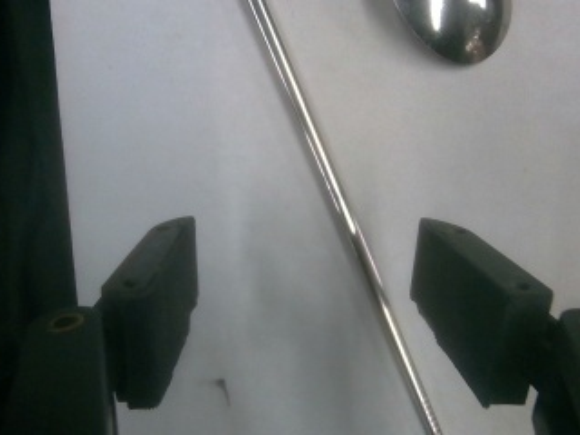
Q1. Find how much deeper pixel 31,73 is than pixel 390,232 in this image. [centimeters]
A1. 4.7 cm

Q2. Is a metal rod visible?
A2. yep

